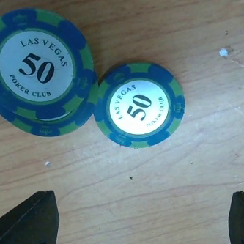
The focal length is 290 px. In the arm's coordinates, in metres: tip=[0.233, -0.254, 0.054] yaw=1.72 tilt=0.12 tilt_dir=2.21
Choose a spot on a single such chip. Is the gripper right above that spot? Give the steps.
Single such chip: pixel (139, 104)
Spot straight below the gripper: (135, 148)
Offset right in the picture ≈ 0.001 m
Offset up in the picture ≈ 0.022 m
Picture right, in the arm's axes = (cos(yaw), sin(yaw)) = (cos(1.72), sin(1.72)) = (-0.149, 0.989)
Picture up, in the arm's axes = (-sin(yaw), cos(yaw)) = (-0.989, -0.149)
Move = offset right · picture right + offset up · picture up = 0.001 · (-0.149, 0.989) + 0.022 · (-0.989, -0.149) = (-0.022, -0.002) m
Goal = tip + move = (0.233, -0.254) + (-0.022, -0.002) = (0.211, -0.256) m
Distance to move = √((-0.022)² + (-0.002)²) = 0.022 m
Lined up (within 0.02 m)? 0.022 ≥ 0.02, so no
